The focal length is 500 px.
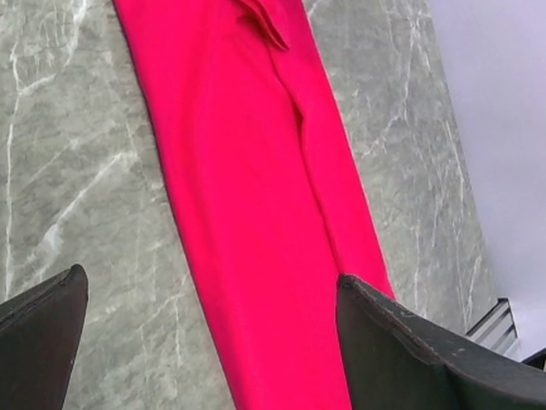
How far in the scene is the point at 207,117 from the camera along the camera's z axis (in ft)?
1.353

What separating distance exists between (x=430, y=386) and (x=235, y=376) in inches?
12.89

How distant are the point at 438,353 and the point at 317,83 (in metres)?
0.474

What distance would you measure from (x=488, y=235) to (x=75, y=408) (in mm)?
754

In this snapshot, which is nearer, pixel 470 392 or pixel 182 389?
pixel 470 392

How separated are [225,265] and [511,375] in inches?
12.90

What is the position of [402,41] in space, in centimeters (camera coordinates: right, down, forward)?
(18.6, -23.6, 73.8)

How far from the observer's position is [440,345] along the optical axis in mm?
92

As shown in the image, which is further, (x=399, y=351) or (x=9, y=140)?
(x=9, y=140)

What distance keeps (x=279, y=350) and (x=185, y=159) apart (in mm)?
184

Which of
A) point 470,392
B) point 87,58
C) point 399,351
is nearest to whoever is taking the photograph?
point 470,392

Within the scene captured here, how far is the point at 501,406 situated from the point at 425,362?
0.075ft

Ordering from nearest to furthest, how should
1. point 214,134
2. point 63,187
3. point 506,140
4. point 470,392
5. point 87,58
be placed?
point 470,392
point 63,187
point 87,58
point 214,134
point 506,140

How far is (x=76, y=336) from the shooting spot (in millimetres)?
133

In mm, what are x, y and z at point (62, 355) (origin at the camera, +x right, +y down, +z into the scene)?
(-55, 39, 123)

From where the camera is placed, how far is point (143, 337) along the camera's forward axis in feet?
1.100

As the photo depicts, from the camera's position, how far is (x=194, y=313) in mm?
372

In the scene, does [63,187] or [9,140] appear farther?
[63,187]

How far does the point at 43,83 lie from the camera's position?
313 mm

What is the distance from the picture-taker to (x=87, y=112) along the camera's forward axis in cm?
33.4

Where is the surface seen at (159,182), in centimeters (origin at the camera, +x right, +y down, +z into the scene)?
(-8.6, -1.7, 36.9)

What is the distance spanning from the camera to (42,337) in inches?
4.28

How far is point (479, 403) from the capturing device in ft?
0.215
